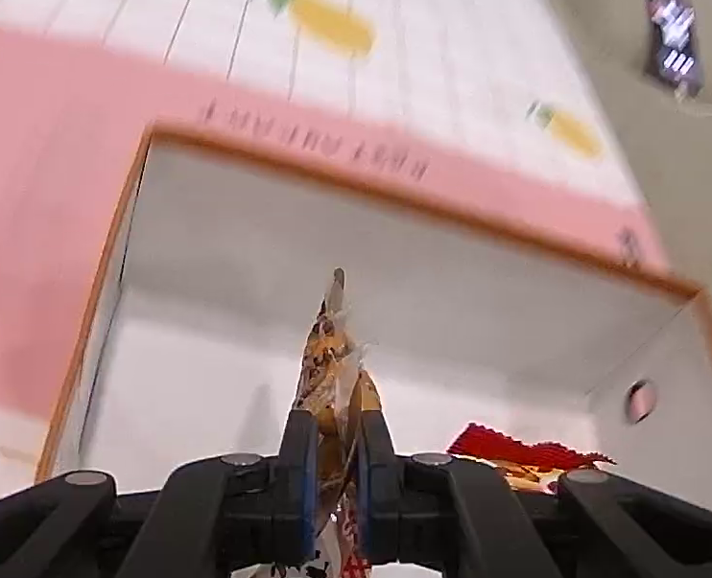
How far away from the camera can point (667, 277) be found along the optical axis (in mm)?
354

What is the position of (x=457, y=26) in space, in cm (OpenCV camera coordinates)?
(10.6, -27.3, 70.6)

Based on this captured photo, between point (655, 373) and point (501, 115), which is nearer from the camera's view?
point (655, 373)

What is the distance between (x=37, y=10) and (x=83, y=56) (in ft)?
0.229

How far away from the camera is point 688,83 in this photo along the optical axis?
2.830ft

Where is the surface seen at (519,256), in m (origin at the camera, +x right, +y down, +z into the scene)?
(0.079, -0.015, 0.340)

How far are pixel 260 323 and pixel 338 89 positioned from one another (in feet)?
0.813

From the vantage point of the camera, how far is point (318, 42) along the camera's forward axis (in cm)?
58.5

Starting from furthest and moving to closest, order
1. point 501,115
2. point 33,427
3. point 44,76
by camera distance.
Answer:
point 501,115, point 44,76, point 33,427

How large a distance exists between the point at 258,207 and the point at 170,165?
1.74 inches

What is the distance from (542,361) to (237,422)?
0.180 metres

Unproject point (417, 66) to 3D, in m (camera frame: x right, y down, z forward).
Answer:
(0.056, -0.199, 0.620)

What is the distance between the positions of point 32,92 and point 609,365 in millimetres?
405

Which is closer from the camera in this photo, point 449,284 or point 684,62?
point 449,284

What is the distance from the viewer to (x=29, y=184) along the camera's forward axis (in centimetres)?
38.1

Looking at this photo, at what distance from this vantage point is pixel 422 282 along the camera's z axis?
13.99 inches

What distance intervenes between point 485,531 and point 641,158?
27.06 inches

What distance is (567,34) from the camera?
2.737 feet

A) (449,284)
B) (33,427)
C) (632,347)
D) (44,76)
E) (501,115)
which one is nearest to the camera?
(33,427)

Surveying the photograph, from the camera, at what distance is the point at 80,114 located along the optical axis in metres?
0.430

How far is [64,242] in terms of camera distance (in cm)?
36.8

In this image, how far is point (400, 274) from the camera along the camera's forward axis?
0.350 metres

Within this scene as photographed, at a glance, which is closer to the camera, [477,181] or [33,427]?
[33,427]
